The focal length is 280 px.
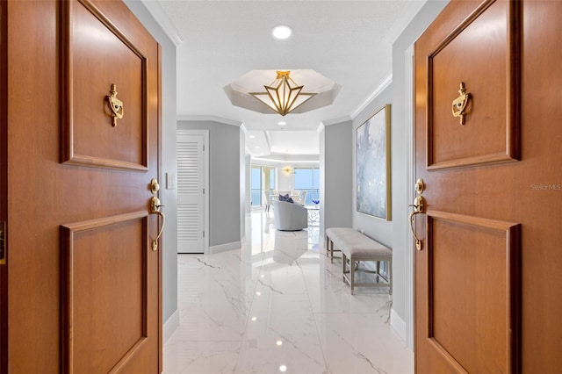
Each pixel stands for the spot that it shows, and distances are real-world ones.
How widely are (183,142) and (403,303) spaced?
4.00m

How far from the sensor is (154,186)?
132 cm

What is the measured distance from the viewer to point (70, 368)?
83 centimetres

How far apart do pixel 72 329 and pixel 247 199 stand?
10442mm

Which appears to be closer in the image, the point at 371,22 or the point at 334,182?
the point at 371,22

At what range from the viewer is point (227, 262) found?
415 cm

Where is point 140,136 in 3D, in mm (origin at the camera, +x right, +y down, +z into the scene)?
(-620, -224, 1231)

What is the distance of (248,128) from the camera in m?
5.48

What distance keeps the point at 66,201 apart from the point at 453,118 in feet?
4.43

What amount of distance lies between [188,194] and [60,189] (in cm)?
405

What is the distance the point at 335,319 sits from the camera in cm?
237

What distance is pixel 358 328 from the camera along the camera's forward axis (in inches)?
87.2

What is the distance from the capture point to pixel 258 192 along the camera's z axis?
13.5m

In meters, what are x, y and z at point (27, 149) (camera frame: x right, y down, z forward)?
(-0.63, -0.09, 0.69)

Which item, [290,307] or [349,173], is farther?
[349,173]

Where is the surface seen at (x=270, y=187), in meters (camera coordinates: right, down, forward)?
(-0.54, 0.02, 13.69)

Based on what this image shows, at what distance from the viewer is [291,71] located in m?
3.61

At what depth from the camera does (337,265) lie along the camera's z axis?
3.98 m

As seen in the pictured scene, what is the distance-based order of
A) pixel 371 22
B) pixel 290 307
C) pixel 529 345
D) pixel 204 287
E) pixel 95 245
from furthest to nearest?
pixel 204 287 > pixel 290 307 > pixel 371 22 > pixel 95 245 > pixel 529 345

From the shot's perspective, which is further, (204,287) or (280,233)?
(280,233)

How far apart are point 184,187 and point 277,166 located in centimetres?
879

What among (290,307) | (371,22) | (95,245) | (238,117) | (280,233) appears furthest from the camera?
(280,233)

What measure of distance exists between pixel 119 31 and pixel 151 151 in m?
0.50
